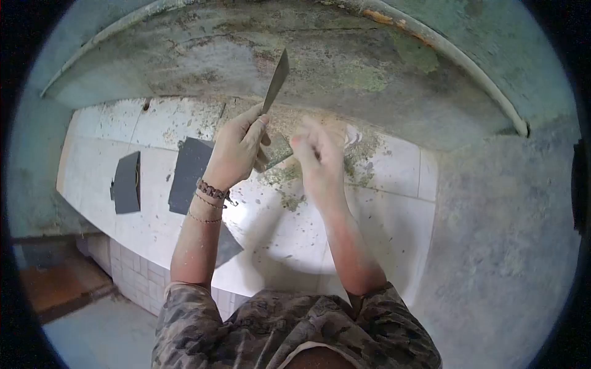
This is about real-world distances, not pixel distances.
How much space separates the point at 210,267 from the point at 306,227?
31.3cm

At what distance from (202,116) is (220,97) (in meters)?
0.089

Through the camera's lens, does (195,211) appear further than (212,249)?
No

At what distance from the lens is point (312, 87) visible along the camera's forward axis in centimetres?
42.7

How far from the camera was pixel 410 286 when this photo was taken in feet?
1.740

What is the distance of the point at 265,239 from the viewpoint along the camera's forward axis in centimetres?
52.4

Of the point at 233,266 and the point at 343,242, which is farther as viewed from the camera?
the point at 233,266

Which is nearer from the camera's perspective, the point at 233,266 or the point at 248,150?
the point at 248,150

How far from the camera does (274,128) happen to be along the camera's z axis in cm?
55.2

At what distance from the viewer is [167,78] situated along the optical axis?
41.6 cm

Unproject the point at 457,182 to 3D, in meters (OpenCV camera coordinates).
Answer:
(0.536, -0.015, 0.463)

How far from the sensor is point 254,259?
51.5cm

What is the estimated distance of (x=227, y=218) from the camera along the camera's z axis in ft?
1.707

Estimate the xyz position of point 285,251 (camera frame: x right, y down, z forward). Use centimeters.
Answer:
(-3.5, 18.5, 52.2)

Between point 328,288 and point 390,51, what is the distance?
1.985 feet

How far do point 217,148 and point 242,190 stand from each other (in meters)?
0.320

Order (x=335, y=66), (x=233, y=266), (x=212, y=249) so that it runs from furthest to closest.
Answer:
(x=233, y=266)
(x=335, y=66)
(x=212, y=249)

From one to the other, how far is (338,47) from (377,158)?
0.376m

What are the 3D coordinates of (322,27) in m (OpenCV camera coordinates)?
(0.042, -0.269, 0.232)

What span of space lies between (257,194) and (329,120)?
31.4 cm

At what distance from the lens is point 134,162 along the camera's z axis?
50.2 cm

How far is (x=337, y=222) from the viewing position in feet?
0.832

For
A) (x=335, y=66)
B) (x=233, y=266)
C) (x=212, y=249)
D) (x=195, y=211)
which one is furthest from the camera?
(x=233, y=266)
